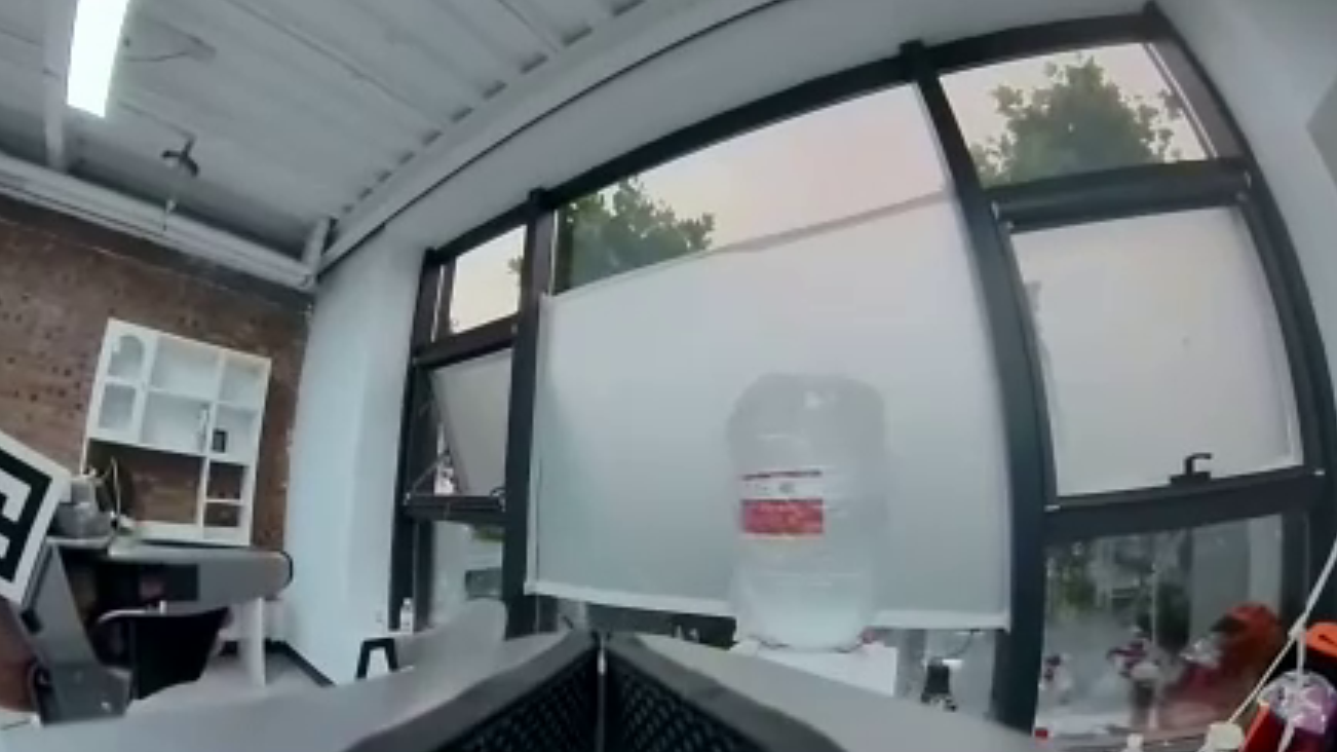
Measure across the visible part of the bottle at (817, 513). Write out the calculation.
Real size ≈ 23.6 cm
Endpoints: (737, 513), (885, 513)
Size in the image = 885 - 737 = 148 px
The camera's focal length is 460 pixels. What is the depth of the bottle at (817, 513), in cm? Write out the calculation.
Distance from the camera = focal length · real size / size in the image = 460 · 23.6 / 148 = 73.4 cm
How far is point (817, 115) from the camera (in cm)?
144.3
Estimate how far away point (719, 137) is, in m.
1.632
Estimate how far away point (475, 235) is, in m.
2.449
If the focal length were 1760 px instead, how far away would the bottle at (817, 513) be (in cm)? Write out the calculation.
Distance from the camera = focal length · real size / size in the image = 1760 · 23.6 / 148 = 280.6 cm
